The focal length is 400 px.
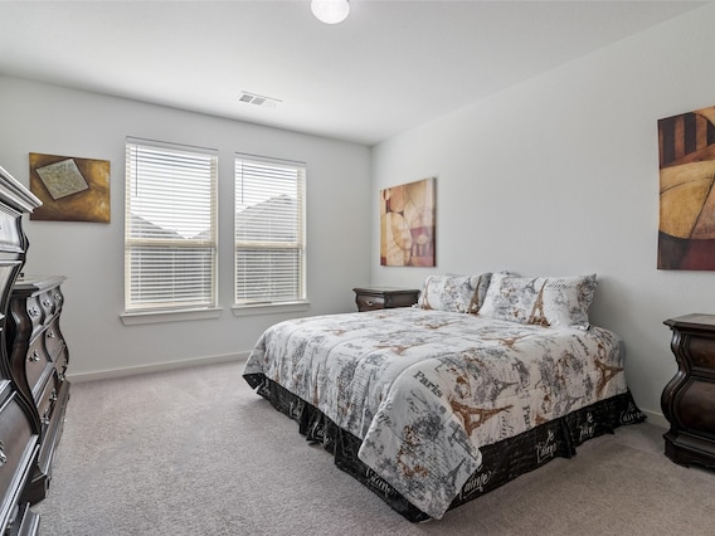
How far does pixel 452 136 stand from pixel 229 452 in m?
3.47

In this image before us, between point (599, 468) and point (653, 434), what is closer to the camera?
point (599, 468)

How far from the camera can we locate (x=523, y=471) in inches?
77.4

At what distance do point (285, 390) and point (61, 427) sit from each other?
1335 millimetres

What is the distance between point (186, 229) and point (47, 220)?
1.11 meters

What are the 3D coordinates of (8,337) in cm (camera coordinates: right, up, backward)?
(-133, -27, -157)

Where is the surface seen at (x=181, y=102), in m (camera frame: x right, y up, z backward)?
(-1.68, 1.58, -3.91)

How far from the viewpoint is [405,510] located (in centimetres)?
166

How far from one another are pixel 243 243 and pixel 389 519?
3395 mm

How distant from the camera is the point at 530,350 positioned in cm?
213

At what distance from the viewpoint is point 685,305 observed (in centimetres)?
247

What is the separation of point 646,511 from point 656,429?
1070mm

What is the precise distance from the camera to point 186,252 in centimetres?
417

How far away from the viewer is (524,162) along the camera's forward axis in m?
3.44

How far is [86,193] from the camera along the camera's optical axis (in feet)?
11.9

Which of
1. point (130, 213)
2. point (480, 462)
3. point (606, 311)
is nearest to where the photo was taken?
point (480, 462)

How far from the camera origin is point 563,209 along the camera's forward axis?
10.4ft

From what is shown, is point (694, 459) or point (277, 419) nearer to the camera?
point (694, 459)

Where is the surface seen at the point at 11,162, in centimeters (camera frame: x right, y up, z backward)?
(-281, 85, -337)

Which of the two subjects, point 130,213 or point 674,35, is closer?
point 674,35

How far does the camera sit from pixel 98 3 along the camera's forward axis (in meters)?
2.43

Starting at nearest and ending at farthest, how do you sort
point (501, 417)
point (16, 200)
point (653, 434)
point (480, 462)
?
point (16, 200) < point (480, 462) < point (501, 417) < point (653, 434)

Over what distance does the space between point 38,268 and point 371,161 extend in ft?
12.2
